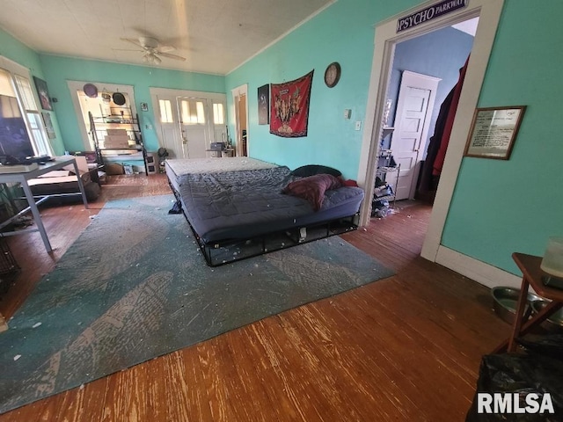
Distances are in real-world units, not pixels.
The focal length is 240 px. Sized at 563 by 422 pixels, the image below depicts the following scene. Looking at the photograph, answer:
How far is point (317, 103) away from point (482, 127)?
6.76 ft

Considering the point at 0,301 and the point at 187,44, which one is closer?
the point at 0,301

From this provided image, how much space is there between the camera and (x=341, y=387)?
1152 mm

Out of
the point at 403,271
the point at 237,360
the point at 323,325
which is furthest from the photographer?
the point at 403,271

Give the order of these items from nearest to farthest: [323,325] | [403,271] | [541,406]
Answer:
[541,406], [323,325], [403,271]

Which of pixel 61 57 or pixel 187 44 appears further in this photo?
pixel 61 57

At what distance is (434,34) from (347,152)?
214 cm

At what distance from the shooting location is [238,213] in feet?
6.95

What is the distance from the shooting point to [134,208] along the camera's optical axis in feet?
11.5

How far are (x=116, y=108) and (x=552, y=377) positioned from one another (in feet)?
25.6

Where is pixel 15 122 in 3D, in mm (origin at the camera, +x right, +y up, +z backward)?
(-2778, 923, -2459)

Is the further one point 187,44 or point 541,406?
point 187,44

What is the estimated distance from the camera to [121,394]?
43.5 inches

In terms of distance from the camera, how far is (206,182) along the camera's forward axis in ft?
9.83

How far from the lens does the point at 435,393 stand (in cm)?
113

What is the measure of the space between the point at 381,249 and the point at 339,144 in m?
1.43

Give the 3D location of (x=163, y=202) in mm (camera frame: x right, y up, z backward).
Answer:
(-1913, 135, -3809)

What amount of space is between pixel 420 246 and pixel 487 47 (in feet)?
5.74

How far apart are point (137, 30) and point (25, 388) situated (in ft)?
14.8

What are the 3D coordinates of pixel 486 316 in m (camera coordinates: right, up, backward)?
(1.39, -0.71, -1.60)

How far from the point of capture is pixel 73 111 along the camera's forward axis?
5355mm

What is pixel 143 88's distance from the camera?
586 cm

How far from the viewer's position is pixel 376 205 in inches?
133
